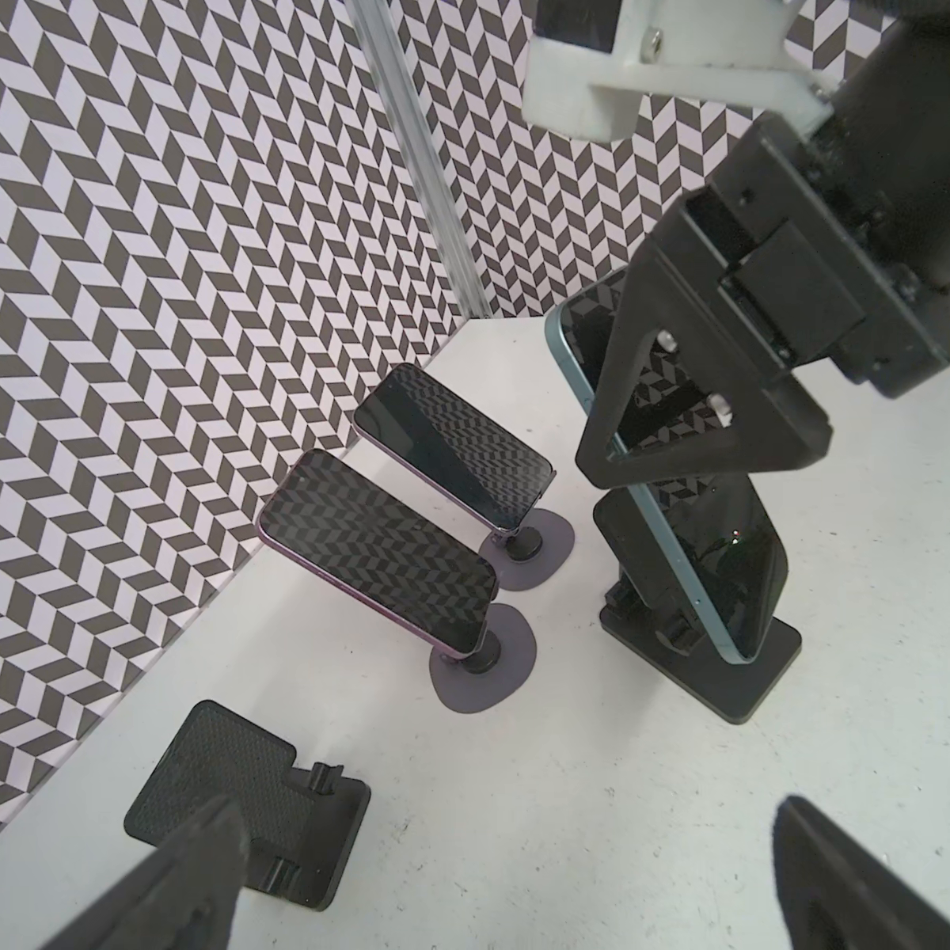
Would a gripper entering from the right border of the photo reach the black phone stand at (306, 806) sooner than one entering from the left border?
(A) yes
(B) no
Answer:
B
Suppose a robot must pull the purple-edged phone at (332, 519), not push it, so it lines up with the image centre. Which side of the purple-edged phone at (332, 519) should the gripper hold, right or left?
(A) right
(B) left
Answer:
A
